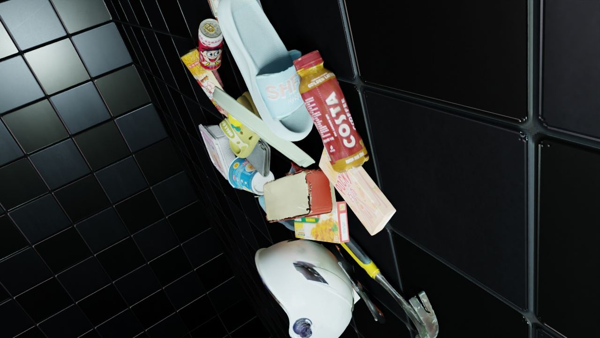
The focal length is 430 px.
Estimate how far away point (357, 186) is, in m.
0.693
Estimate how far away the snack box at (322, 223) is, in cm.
85.6
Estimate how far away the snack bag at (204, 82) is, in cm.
112.9
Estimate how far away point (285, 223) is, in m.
1.102
